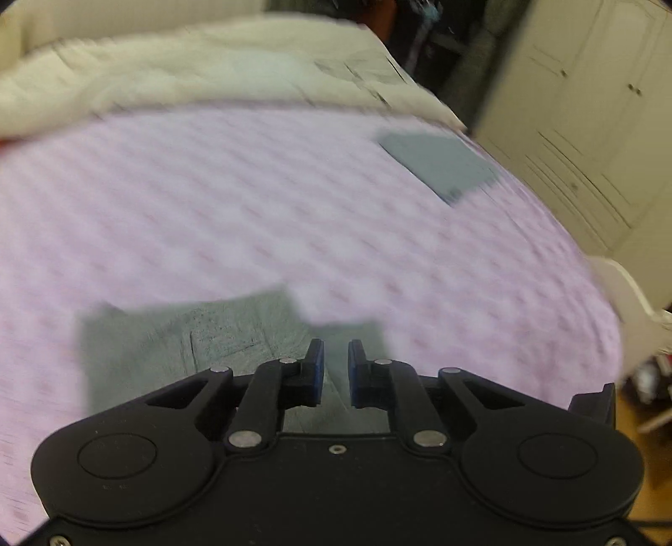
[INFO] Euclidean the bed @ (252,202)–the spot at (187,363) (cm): 27.9
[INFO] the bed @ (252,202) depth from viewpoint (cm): 48.0
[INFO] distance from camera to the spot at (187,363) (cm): 30.0
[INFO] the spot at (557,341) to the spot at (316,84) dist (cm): 86.5
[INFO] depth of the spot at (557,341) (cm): 48.2
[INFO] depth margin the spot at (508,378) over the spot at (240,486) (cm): 35.7
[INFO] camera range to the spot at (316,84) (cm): 77.3
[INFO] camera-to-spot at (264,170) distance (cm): 53.8
